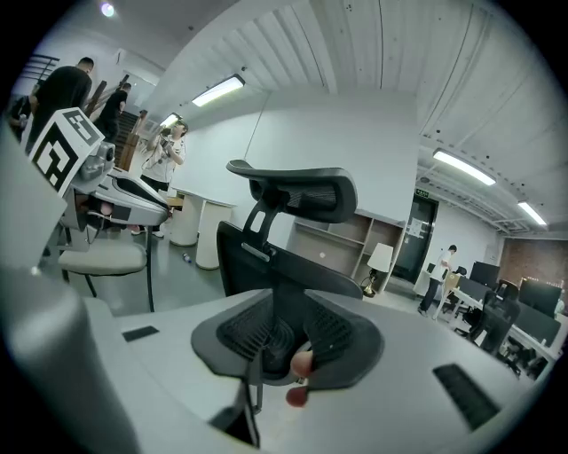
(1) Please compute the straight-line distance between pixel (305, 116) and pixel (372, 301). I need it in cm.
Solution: approx. 192.5 cm
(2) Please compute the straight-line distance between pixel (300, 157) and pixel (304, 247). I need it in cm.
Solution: approx. 93.7 cm
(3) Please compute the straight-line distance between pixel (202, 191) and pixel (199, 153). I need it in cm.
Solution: approx. 90.7 cm
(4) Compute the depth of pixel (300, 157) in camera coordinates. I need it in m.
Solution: approx. 1.325 m
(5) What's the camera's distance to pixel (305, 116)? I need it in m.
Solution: approx. 1.320 m
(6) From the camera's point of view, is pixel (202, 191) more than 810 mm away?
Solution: yes
